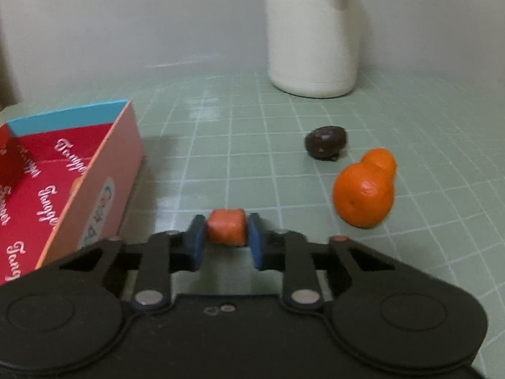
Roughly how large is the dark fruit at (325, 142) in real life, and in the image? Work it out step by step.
True span: about 2.8 cm
Edge pixels: (325, 126), (325, 160)
Span in pixels = 160 - 126 = 34 px
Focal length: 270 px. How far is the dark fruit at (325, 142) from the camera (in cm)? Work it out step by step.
Depth = focal length * true span / span in pixels = 270 * 2.8 / 34 = 22.2 cm
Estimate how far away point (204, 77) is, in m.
0.417
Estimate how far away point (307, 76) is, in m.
0.305
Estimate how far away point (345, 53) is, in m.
0.287
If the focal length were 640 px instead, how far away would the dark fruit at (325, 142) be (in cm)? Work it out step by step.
Depth = focal length * true span / span in pixels = 640 * 2.8 / 34 = 52.7 cm
